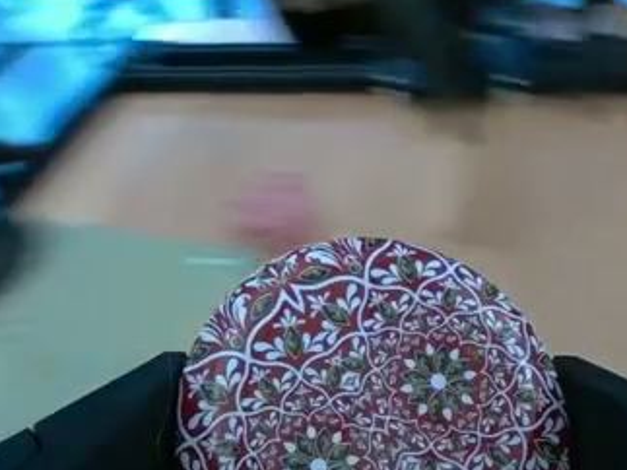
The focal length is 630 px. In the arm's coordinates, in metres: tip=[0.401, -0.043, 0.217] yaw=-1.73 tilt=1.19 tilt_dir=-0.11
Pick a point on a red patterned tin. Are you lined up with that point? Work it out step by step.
Red patterned tin: pixel (373, 426)
Spot straight below the gripper: (366, 381)
Gap right in the picture: about 0.001 m
Gap up in the picture: about -0.016 m
Picture right, in the arm's axes = (cos(yaw), sin(yaw)) = (cos(-1.73), sin(-1.73)) = (-0.159, -0.987)
Picture up, in the arm's axes = (-sin(yaw), cos(yaw)) = (0.987, -0.159)
Move = gap right * picture right + gap up * picture up = 0.001 * (-0.159, -0.987) + (-0.016) * (0.987, -0.159) = (-0.016, 0.002) m
Target = tip + move = (0.401, -0.043) + (-0.016, 0.002) = (0.385, -0.041) m
Distance to move = sqrt((-0.016)^2 + 0.002^2) = 0.016 m
Lined up (within 0.02 m)? 0.016 < 0.02, so yes
